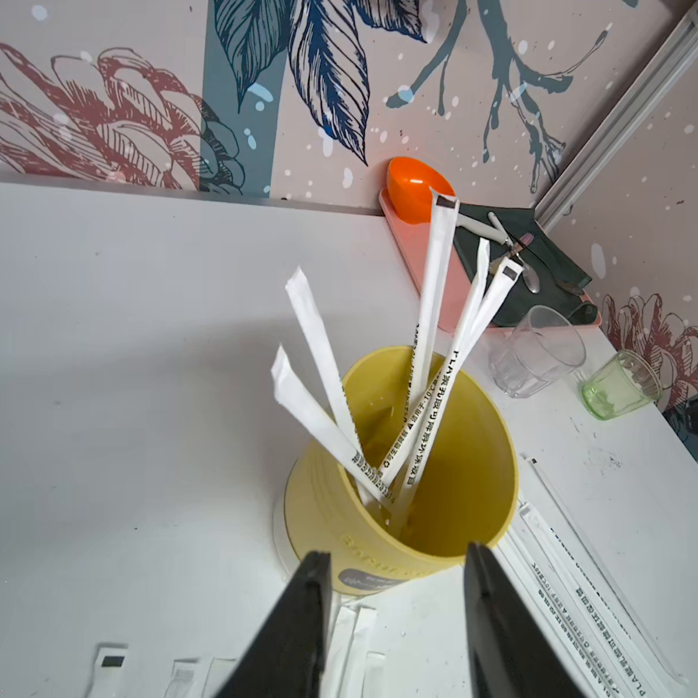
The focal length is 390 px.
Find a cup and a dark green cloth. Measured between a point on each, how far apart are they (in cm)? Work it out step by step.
Cup: pixel (540, 352), depth ~ 43.6 cm
Dark green cloth: pixel (544, 255), depth ~ 74.7 cm
Difference in the image plane ~ 20.3 cm
Depth difference = 74.7 - 43.6 = 31.1 cm
Straight-line distance = sqrt(difference in the image plane**2 + depth difference**2) = sqrt(20.3**2 + 31.1**2) = 37.1 cm
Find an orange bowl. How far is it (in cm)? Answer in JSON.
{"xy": [412, 175], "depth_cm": 61.5}
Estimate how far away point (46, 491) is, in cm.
25.4
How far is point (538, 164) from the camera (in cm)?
77.3
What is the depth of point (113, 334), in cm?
32.7
